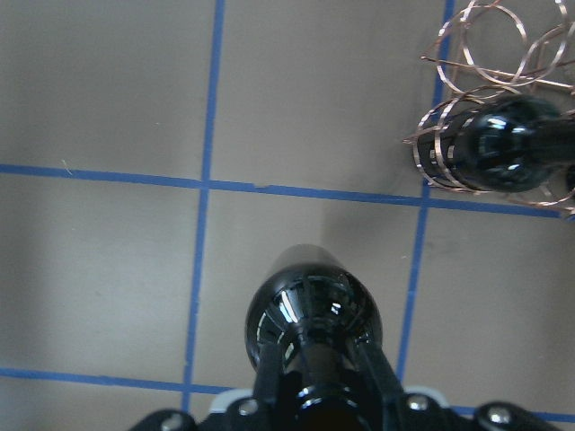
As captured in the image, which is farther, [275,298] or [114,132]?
[114,132]

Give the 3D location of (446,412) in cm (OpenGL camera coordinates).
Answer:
(4.0, -5.2, -10.8)

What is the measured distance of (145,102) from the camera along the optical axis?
0.457m

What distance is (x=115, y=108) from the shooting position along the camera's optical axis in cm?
45.8

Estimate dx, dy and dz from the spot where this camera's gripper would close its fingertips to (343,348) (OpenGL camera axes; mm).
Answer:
(10, 5, -7)

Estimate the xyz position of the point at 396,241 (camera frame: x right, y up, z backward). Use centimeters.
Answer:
(11.9, -3.3, -47.5)

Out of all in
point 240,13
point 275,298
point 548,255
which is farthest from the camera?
point 548,255

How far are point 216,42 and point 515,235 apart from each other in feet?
1.310

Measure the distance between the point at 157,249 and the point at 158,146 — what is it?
0.380 feet

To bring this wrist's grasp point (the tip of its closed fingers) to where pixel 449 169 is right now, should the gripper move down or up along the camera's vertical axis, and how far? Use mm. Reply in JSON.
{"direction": "up", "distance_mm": 96}

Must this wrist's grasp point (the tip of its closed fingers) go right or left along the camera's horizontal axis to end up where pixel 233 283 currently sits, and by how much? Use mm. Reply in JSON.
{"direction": "left", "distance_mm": 80}

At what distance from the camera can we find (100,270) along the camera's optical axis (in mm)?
477

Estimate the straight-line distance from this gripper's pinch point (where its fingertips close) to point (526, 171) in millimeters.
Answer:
199

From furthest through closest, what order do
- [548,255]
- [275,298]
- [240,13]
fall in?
[548,255], [240,13], [275,298]

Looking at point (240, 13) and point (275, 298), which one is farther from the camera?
point (240, 13)

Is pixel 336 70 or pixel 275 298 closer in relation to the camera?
pixel 275 298

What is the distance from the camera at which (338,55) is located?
0.453 meters

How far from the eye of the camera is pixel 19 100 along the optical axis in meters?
0.456

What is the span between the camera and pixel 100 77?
1.490 feet

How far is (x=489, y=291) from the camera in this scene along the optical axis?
0.481m

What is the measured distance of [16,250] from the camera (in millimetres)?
474

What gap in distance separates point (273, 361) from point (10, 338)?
1.578 feet

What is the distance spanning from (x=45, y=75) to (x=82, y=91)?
4.3cm

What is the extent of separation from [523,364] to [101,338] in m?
0.499

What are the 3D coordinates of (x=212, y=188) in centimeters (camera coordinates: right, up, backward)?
(-9.1, 2.8, -46.8)

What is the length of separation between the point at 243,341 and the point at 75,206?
0.247 metres

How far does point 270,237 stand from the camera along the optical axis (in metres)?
0.474
